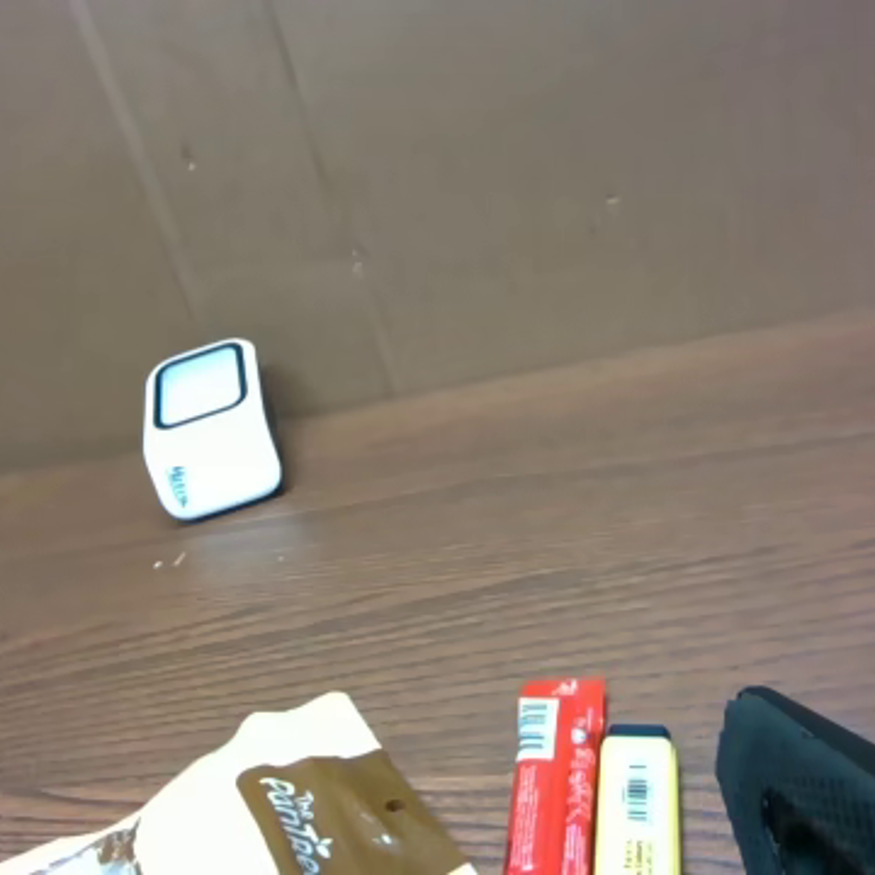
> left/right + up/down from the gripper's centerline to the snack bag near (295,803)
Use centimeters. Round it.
2 cm left, then 17 cm down
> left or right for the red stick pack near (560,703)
right
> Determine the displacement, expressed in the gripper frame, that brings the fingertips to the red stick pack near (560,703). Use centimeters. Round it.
8 cm right, then 15 cm down, then 16 cm forward
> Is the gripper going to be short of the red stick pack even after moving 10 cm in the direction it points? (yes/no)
yes
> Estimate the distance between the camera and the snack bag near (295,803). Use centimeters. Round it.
29 cm
